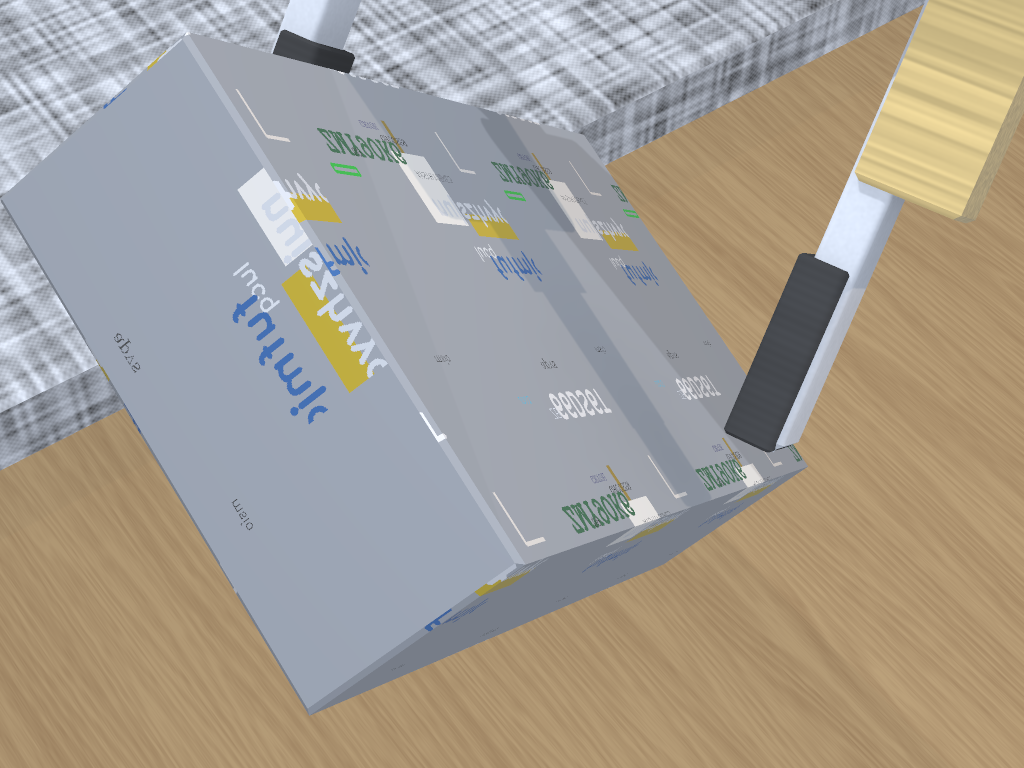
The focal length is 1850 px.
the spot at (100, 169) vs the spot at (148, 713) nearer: The spot at (100, 169)
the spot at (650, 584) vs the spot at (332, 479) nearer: The spot at (332, 479)
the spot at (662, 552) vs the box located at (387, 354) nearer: The box located at (387, 354)
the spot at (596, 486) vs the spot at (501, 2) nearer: The spot at (596, 486)
